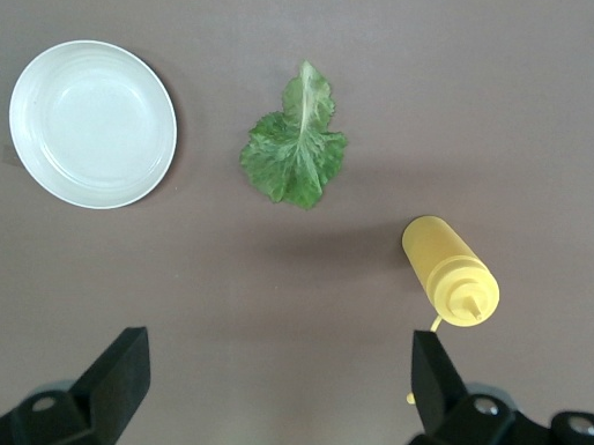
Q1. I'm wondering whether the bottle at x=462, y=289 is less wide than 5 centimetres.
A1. No.

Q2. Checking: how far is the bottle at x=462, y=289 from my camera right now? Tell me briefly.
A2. In camera coordinates, the bottle at x=462, y=289 has a depth of 40.4 centimetres.

